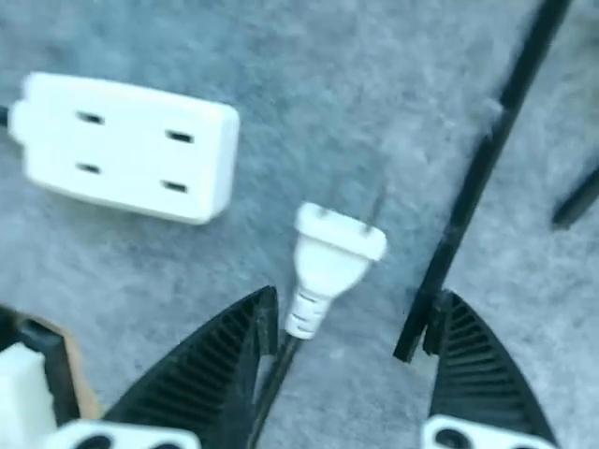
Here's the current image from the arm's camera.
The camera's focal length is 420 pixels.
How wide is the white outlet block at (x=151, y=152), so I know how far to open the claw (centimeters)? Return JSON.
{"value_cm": 3}
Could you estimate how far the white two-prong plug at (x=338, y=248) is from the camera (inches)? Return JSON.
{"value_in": 4}
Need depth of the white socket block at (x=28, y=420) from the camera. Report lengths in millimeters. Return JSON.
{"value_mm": 134}
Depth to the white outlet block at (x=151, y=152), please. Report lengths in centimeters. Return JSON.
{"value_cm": 10}
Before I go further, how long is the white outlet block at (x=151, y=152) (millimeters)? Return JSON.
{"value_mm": 57}
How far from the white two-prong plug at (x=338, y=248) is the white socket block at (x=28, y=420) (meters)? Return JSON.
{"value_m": 0.11}
